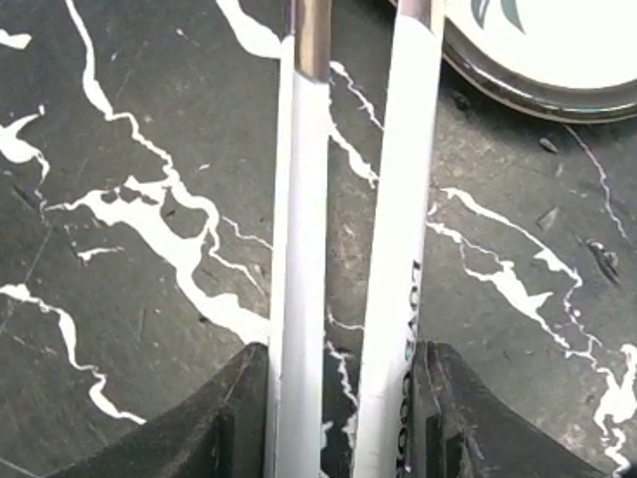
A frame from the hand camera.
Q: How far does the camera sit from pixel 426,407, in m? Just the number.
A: 0.126
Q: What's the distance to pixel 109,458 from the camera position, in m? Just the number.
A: 0.093
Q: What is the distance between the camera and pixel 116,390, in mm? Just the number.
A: 196
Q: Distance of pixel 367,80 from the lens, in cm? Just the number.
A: 20.4
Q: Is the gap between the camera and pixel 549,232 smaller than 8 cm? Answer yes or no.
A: no
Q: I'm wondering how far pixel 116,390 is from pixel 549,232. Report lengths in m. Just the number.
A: 0.120
